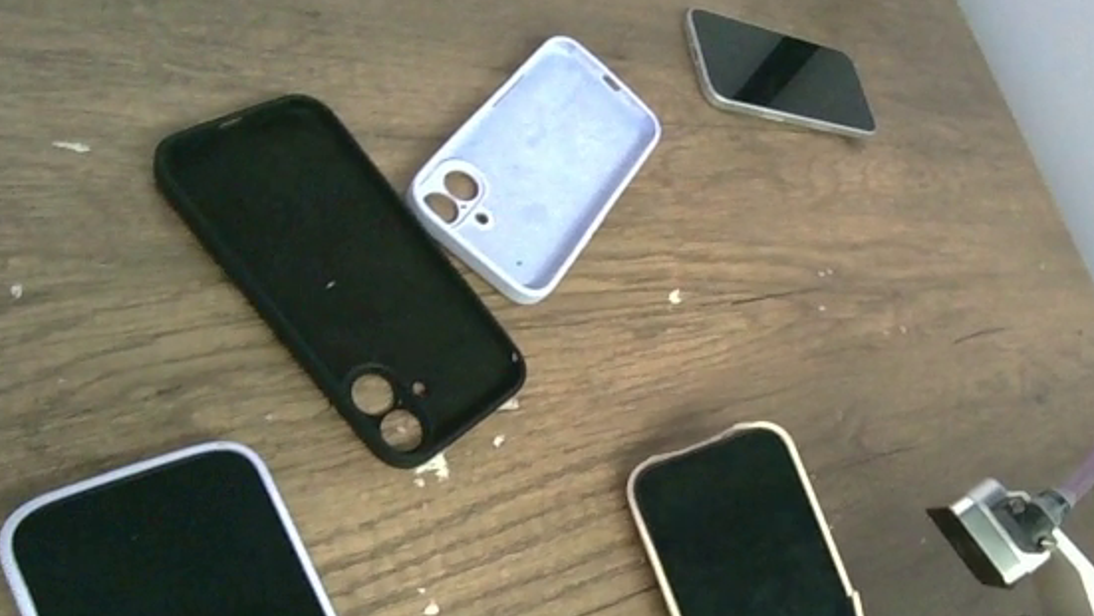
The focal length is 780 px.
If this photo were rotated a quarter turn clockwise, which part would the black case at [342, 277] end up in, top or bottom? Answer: top
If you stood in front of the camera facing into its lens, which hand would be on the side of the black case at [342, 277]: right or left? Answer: right
